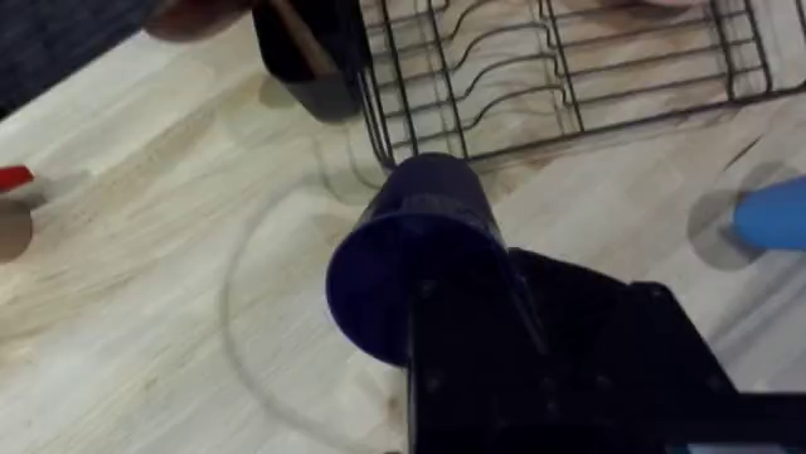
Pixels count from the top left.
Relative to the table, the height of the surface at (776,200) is 4.7 cm.
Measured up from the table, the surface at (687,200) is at 0.0 cm.
